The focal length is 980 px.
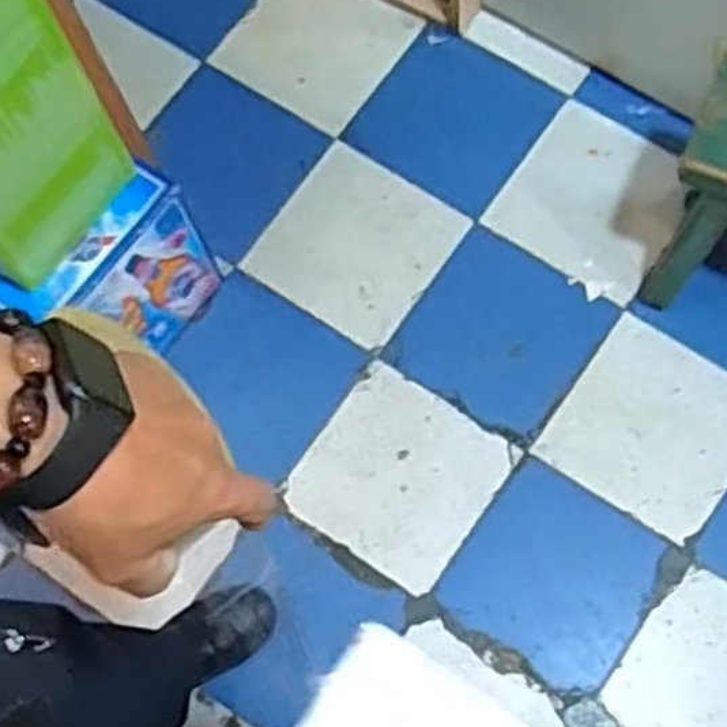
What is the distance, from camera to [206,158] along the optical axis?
146.4 centimetres

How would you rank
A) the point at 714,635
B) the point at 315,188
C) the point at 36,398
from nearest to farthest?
the point at 36,398 → the point at 714,635 → the point at 315,188

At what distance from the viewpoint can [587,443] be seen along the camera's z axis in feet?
4.226

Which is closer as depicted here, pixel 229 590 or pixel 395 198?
pixel 229 590

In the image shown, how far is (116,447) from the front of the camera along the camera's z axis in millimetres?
368

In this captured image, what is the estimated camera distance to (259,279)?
4.608 ft

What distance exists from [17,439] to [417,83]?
4.143ft

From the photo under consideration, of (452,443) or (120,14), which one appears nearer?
(452,443)

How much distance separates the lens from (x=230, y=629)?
3.959 feet

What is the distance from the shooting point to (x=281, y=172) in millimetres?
1449

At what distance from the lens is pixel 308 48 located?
155.3 cm

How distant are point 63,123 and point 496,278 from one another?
1.986 feet

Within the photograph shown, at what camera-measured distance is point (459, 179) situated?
144.5 cm

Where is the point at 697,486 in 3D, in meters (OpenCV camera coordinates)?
(0.439, 0.161, 1.253)

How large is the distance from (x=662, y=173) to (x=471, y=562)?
0.618m

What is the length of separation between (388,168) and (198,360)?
0.392 m

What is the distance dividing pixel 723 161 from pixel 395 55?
57.5 cm

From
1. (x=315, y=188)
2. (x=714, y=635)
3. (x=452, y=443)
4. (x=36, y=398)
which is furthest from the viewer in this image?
(x=315, y=188)

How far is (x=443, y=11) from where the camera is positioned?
1.548 m

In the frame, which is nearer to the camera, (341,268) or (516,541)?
(516,541)

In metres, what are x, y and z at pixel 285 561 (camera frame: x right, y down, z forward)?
(-0.102, 0.260, 1.267)

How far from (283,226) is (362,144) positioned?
0.174m

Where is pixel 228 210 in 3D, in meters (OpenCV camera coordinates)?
(-0.189, -0.212, 1.439)
